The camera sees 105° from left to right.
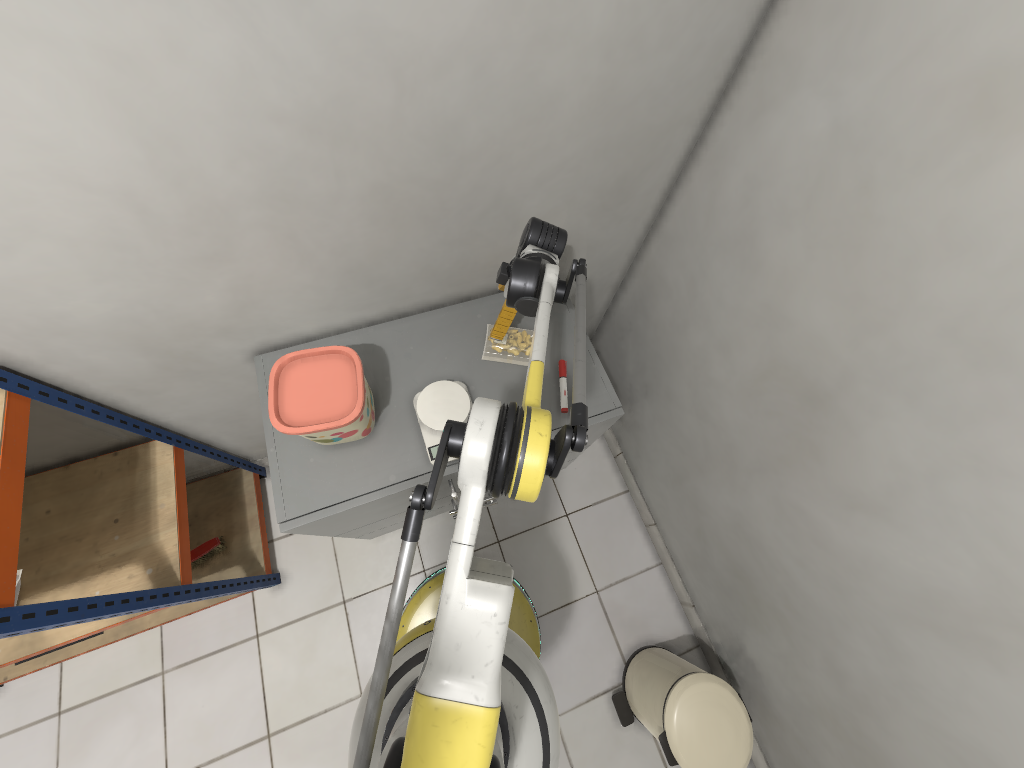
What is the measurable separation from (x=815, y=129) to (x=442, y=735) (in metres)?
0.930

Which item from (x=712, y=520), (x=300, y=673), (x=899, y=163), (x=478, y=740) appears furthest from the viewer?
(x=300, y=673)

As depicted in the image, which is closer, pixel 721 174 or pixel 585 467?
pixel 721 174

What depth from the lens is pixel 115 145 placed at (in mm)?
488

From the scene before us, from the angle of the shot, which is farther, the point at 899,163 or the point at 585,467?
the point at 585,467

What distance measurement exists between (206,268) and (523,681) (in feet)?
2.864

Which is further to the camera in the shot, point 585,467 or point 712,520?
point 585,467

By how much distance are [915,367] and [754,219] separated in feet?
1.195

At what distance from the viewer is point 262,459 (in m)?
1.518

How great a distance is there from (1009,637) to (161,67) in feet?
4.359

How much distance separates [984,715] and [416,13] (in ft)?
4.324

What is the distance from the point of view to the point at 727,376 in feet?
3.094

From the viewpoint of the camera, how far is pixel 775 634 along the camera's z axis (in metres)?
1.054

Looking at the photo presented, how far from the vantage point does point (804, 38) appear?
0.588m

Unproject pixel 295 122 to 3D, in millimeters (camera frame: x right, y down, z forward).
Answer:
(-295, -357, 535)

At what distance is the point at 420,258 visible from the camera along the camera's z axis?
2.793 ft

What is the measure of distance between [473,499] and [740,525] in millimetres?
974

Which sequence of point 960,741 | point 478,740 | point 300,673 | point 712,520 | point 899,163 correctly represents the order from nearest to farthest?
point 478,740 → point 899,163 → point 960,741 → point 712,520 → point 300,673

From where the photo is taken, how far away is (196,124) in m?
0.498

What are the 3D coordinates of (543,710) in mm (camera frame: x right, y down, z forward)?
(49, 507, 609)

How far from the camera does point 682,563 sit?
143.2 centimetres

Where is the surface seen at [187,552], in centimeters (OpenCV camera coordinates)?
(-85.6, 44.5, 103.5)

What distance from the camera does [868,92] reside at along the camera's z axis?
536 mm
